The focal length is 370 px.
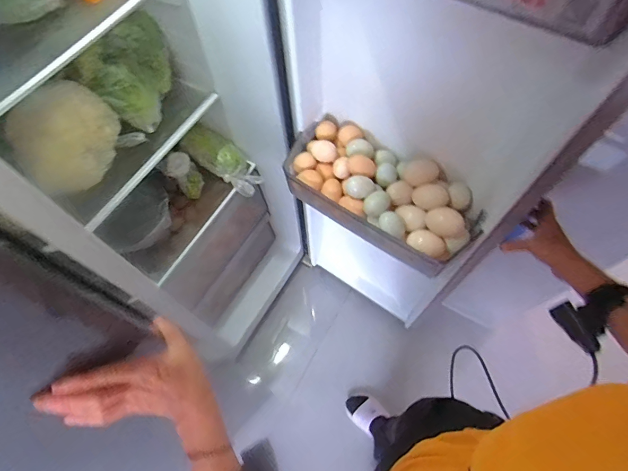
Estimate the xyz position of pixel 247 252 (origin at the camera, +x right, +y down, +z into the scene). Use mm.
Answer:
(-226, 59, 1268)

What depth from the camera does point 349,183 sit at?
0.66 m

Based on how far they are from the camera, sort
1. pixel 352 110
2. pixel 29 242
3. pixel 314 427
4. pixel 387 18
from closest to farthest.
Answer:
pixel 29 242 < pixel 387 18 < pixel 352 110 < pixel 314 427

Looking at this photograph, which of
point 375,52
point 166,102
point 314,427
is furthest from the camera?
point 314,427

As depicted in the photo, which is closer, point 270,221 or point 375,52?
point 375,52

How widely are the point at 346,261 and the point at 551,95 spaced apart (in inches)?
36.52

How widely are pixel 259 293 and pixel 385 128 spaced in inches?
33.64

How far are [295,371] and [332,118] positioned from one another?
92.7cm

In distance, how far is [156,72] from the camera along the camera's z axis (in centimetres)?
77.9

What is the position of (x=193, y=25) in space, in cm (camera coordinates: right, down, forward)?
(-22.9, -39.8, 70.7)

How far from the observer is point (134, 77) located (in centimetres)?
74.3

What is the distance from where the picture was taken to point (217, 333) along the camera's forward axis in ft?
4.02

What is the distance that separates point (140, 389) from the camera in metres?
0.38

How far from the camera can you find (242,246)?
48.56 inches

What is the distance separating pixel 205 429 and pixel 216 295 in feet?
2.72

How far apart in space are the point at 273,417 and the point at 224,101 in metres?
1.00

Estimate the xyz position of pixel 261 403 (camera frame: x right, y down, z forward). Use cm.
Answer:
(-17.5, 56.6, 125.2)

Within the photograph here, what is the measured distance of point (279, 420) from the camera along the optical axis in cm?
124.8

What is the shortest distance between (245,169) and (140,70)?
322mm

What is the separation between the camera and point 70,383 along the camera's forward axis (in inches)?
13.03

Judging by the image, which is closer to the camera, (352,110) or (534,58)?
(534,58)

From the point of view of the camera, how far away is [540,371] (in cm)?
117.8

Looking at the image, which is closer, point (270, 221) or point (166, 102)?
point (166, 102)
